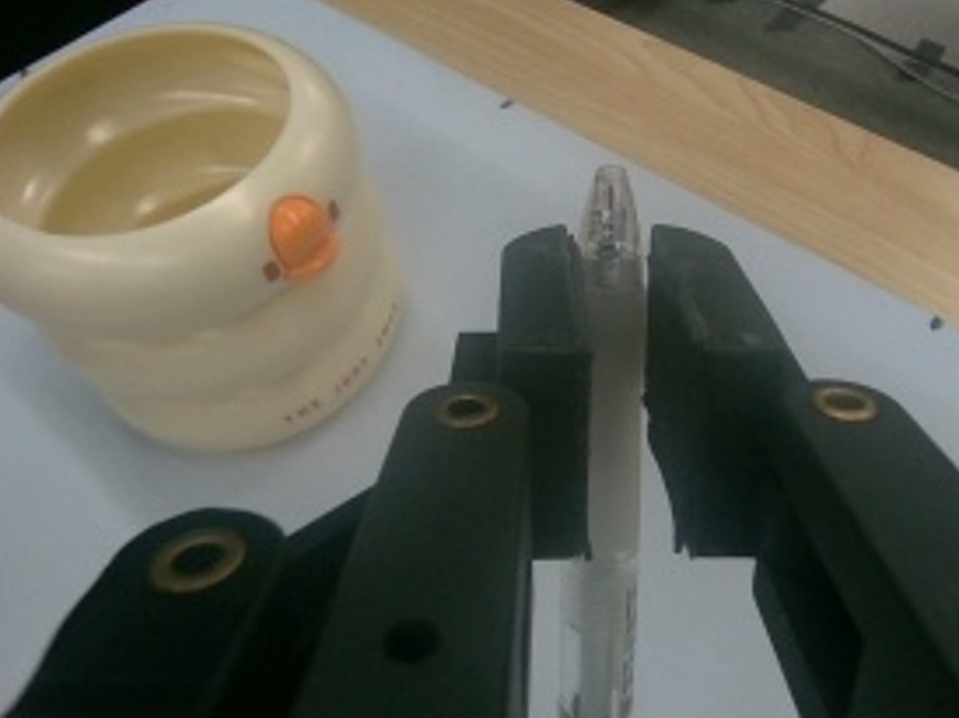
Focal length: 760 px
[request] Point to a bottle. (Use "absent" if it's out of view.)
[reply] absent
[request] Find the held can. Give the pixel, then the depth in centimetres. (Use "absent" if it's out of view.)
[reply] absent
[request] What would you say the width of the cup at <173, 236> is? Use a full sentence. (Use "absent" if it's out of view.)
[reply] The real-world width of the cup at <173, 236> is close to 12.7 centimetres.
